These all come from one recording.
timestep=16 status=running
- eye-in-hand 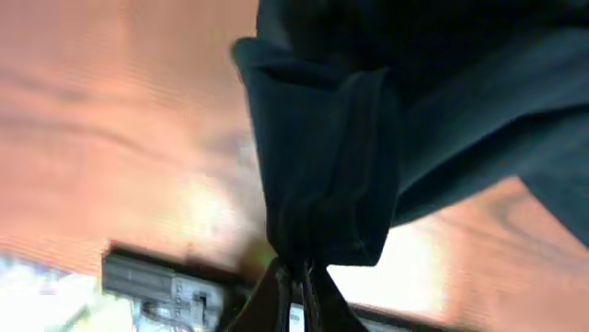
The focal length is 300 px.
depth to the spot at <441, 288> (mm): 347
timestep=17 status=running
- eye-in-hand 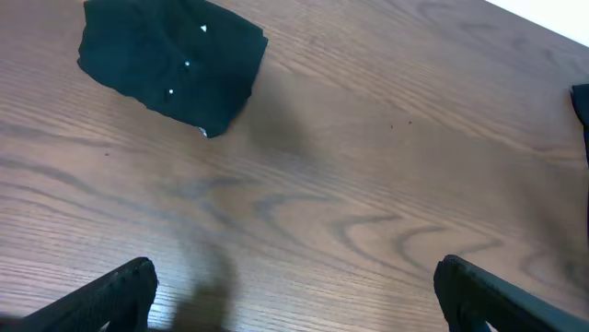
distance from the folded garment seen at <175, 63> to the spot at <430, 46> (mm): 467
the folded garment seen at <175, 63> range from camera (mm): 346
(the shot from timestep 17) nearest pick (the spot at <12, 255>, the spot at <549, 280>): spot at <12, 255>
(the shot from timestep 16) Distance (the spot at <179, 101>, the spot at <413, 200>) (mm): 272
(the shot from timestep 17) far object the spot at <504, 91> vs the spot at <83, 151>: spot at <504, 91>
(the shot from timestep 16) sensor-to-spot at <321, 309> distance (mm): 62
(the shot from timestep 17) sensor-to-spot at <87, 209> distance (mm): 340
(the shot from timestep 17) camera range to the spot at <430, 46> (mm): 565
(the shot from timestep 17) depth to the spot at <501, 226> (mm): 495
